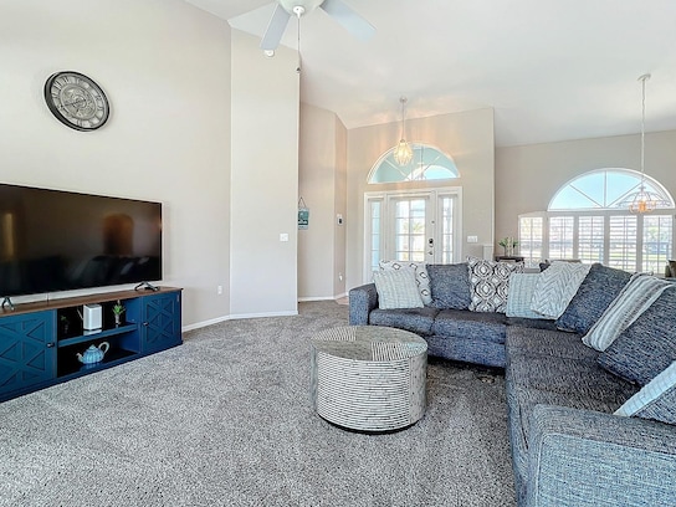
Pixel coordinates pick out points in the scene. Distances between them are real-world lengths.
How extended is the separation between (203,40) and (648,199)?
7706 millimetres

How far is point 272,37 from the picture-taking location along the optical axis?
9.17ft

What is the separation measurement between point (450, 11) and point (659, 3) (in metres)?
1.95

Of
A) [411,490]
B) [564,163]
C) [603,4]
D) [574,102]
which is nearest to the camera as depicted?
[411,490]

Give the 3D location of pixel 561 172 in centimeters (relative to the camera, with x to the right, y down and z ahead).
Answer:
(458, -168, 754)

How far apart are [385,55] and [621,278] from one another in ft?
12.2

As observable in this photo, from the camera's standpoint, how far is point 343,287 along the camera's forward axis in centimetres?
693

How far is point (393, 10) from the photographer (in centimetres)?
378

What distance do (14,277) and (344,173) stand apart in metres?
5.39

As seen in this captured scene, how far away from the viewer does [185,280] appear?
416 cm

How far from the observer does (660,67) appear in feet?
15.5

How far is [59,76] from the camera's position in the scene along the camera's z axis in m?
2.92

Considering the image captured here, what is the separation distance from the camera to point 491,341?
2862mm

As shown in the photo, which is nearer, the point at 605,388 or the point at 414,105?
the point at 605,388

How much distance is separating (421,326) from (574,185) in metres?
6.39

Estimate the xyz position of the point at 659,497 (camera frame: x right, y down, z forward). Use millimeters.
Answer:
(722, 549, 841)

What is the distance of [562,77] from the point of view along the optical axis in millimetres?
5111

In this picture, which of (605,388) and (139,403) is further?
(139,403)

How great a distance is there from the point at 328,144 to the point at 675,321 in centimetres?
553

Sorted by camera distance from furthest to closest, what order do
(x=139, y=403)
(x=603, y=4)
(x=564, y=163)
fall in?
(x=564, y=163)
(x=603, y=4)
(x=139, y=403)

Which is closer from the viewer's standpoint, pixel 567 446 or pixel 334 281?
pixel 567 446

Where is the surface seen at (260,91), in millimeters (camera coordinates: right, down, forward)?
(-1047, -2180, 4780)

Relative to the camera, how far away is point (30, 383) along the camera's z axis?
2.44 meters
